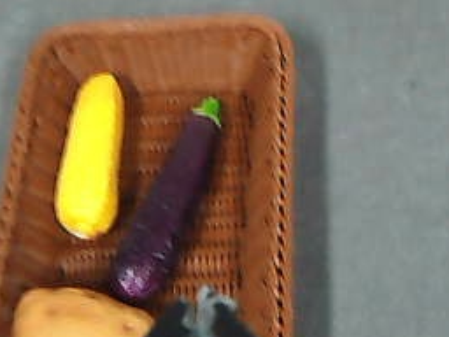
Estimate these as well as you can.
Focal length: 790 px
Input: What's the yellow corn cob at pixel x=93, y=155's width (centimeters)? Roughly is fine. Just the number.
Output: 4
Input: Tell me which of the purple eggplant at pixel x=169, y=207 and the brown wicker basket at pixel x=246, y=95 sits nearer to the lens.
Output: purple eggplant
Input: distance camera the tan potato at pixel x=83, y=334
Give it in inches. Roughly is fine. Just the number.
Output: 18
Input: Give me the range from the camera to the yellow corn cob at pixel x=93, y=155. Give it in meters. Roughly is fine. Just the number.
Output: 0.54
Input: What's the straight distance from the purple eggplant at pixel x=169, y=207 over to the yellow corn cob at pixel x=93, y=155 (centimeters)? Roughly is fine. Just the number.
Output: 7
